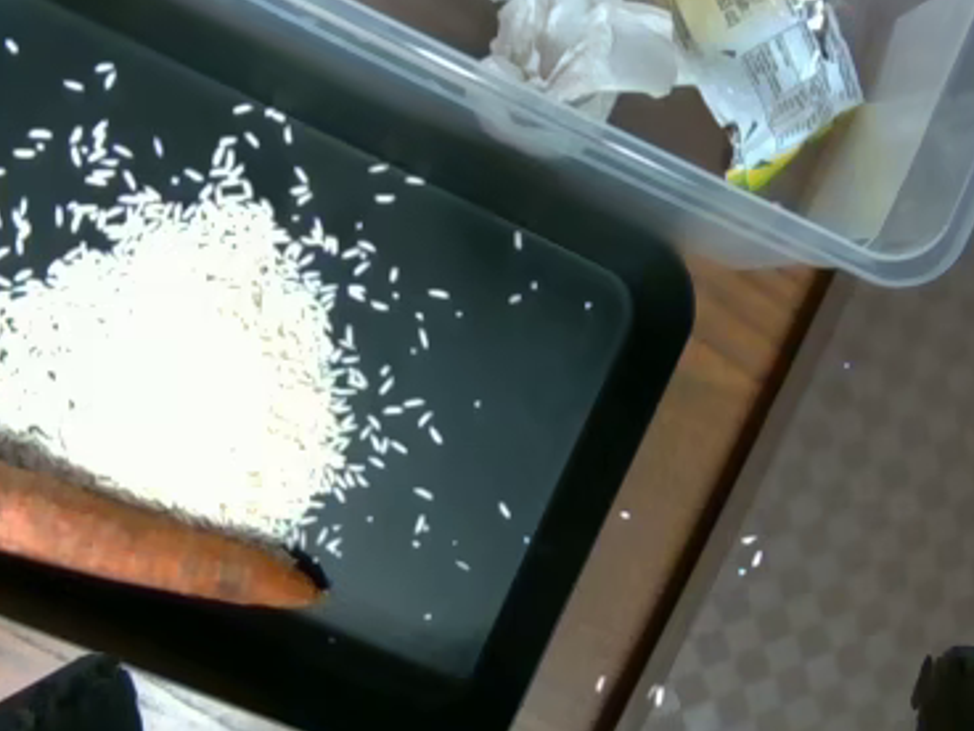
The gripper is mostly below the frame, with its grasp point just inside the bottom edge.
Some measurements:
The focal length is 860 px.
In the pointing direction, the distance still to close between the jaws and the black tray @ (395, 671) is 0.159m.
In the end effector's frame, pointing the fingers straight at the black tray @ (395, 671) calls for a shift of 0.044m to the left and 0.150m down.
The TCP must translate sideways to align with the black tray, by 0.044m to the left.
